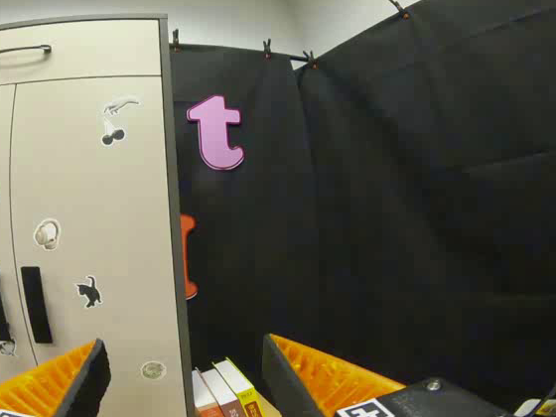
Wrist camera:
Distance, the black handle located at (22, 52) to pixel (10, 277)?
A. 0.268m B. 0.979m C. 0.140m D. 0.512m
D.
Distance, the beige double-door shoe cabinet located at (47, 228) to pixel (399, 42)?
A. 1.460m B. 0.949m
A.
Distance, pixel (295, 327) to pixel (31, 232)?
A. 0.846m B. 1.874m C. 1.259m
C.
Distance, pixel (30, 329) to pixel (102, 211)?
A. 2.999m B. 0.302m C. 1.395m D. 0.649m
B.
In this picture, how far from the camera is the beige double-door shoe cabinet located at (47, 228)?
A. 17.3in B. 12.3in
A.
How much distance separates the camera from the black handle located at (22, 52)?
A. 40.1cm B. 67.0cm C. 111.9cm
A.
